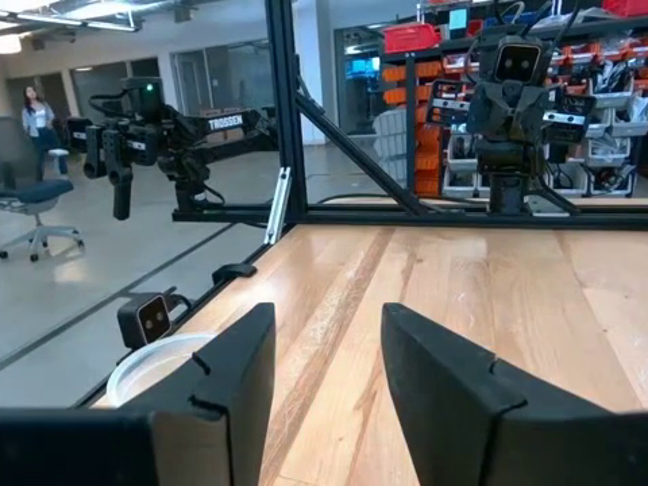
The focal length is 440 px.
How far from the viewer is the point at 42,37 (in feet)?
15.787

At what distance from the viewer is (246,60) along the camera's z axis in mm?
4989

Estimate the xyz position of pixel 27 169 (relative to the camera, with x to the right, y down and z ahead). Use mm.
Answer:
(-2400, -596, 3302)

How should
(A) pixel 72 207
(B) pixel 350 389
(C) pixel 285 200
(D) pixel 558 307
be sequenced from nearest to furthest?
(B) pixel 350 389
(D) pixel 558 307
(C) pixel 285 200
(A) pixel 72 207

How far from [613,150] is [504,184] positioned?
1747 millimetres

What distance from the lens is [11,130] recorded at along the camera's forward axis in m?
3.232

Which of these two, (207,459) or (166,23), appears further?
(166,23)

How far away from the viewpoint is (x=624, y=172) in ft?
7.056

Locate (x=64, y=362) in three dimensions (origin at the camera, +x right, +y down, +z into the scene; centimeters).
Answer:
(-123.3, 56.8, 194.5)

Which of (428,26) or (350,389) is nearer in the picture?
(350,389)

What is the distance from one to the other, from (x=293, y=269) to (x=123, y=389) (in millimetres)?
338

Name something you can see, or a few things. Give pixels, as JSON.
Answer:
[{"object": "person", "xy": [31, 115]}]

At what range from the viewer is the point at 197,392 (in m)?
0.061

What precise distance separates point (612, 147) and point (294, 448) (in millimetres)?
2291

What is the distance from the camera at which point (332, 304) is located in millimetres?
510

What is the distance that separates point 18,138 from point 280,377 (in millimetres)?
3864

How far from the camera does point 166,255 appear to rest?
10.530 feet

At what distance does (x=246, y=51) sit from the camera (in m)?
4.965
